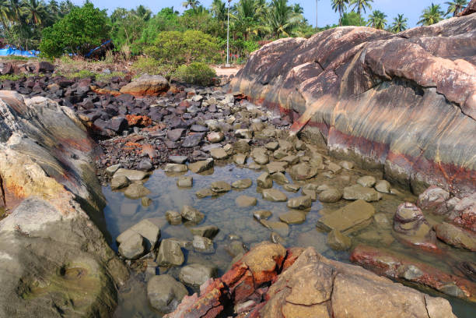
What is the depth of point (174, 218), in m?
5.94
